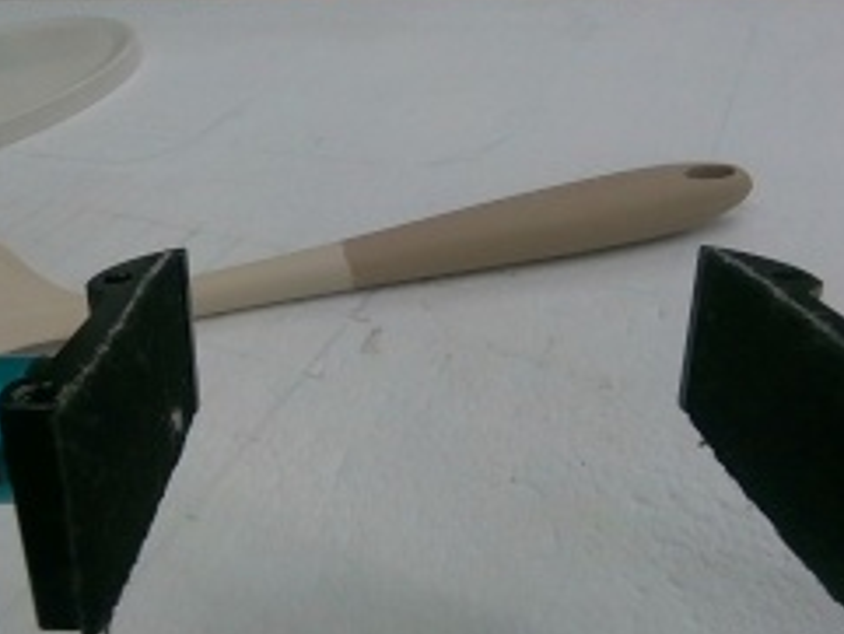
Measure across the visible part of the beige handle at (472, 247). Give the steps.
Physical size: about 1.7 cm
Endpoints: (465, 210), (477, 269)
Apparent size = sqrt((477 - 465)^2 + (269 - 210)^2) = 60 px
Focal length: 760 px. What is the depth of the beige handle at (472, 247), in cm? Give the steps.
Distance from the camera = focal length * physical size / apparent size = 760 * 1.7 / 60 = 21.5 cm
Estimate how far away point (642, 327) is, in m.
0.190
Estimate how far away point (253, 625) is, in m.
0.142
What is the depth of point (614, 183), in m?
0.215
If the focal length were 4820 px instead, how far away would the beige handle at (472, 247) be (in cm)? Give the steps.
Distance from the camera = focal length * physical size / apparent size = 4820 * 1.7 / 60 = 136.6 cm
